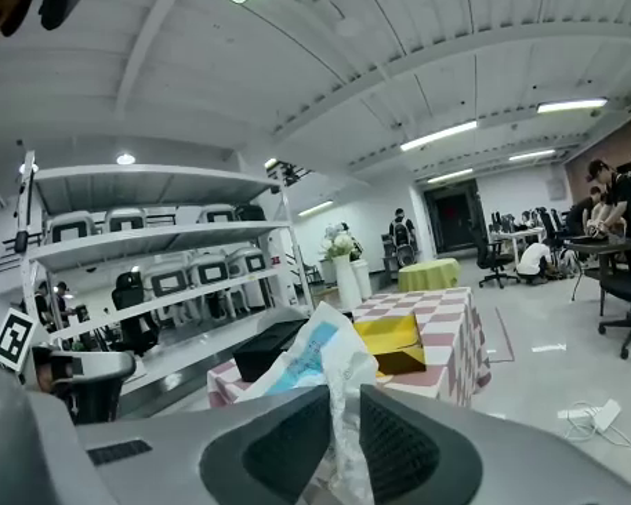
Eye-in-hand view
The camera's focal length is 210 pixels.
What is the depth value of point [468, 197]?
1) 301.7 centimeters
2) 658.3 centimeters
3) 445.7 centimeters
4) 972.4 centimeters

3) 445.7 centimeters

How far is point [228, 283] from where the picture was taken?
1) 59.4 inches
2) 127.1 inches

1) 59.4 inches

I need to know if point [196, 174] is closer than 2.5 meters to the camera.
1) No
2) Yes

2) Yes

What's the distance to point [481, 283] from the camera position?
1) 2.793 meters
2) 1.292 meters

1) 2.793 meters

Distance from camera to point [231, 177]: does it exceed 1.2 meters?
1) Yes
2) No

1) Yes

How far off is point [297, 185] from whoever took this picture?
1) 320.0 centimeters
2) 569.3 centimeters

2) 569.3 centimeters

